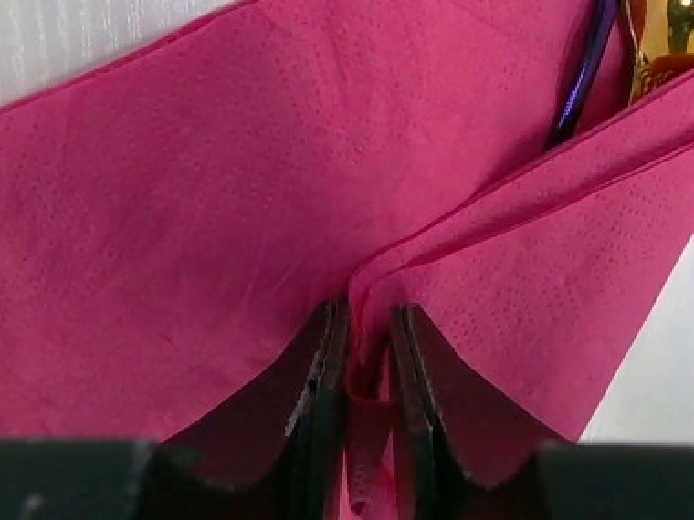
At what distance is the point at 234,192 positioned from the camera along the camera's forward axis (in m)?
0.130

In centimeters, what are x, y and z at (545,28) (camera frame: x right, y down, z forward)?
(3.9, -4.6, 13.9)

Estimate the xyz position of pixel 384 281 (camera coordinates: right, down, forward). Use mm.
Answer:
(8, 4, 146)

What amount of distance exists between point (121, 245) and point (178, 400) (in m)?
0.037

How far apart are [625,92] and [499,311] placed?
0.055 m

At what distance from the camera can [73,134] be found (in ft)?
0.377

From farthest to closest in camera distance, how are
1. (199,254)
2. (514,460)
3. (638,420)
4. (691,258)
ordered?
(638,420) > (691,258) > (199,254) > (514,460)

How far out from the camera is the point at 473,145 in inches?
5.67

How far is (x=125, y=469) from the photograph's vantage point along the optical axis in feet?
0.114

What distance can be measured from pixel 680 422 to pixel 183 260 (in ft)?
0.552

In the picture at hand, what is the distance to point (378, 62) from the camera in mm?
128

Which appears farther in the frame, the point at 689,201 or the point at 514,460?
the point at 689,201

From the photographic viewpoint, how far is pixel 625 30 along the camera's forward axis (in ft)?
0.472

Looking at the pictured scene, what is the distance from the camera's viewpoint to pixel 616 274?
156 millimetres

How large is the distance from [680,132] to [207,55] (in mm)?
100

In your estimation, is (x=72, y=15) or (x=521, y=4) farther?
(x=521, y=4)

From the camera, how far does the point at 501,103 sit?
143 millimetres

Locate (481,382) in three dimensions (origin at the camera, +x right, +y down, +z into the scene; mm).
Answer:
(19, 17, 101)

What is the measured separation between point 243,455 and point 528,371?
3.94 inches

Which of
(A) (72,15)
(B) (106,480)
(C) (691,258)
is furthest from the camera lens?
(C) (691,258)

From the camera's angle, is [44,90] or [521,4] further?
[521,4]

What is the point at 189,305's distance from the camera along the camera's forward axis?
13.7 cm
